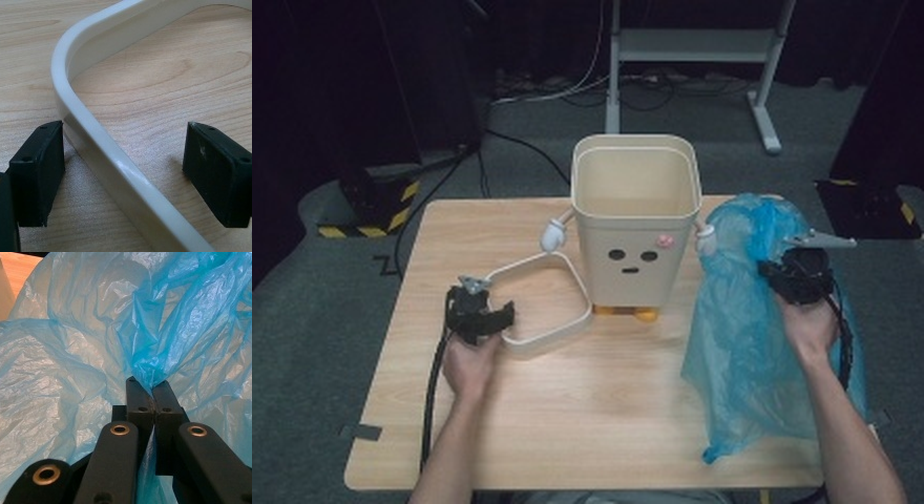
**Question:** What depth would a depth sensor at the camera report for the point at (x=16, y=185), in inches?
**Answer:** 2.5 inches

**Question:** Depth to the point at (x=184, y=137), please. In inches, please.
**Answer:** 4.7 inches

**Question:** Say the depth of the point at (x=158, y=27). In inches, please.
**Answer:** 6.4 inches

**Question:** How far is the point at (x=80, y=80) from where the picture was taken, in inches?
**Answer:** 5.2 inches

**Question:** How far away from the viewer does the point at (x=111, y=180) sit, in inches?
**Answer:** 3.4 inches

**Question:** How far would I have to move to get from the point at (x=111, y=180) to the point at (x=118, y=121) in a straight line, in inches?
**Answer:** 1.6 inches

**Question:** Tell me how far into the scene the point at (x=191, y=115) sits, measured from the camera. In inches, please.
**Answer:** 5.0 inches

